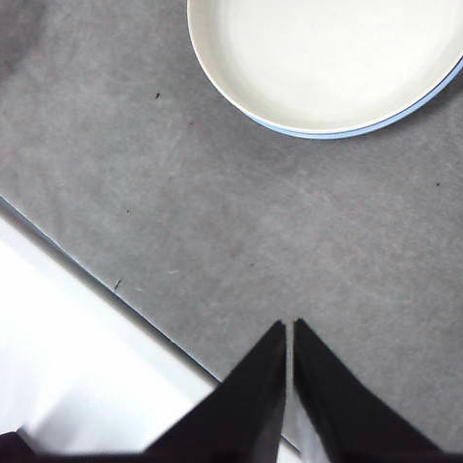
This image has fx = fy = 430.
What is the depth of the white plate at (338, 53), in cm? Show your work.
Actual size ≈ 17.9 cm
Opposite edges: (203, 69), (460, 69)
Apparent size = 460 − 203 = 257 px
Distance from the camera = focal length × actual size / apparent size = 430 × 17.9 / 257 = 29.9 cm
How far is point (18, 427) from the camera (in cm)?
35.3
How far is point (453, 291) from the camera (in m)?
0.272
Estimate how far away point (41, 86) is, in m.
0.408
